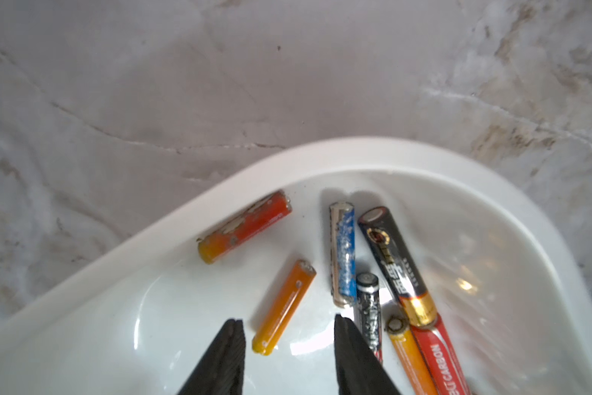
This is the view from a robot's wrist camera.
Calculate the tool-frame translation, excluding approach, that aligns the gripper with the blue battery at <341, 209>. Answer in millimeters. right by 22 mm / up by 30 mm
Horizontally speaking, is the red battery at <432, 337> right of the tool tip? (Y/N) Y
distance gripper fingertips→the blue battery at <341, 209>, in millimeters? 49 mm
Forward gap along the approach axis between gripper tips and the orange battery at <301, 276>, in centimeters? 2.5 cm
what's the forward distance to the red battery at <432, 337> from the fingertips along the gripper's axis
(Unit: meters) 0.010 m
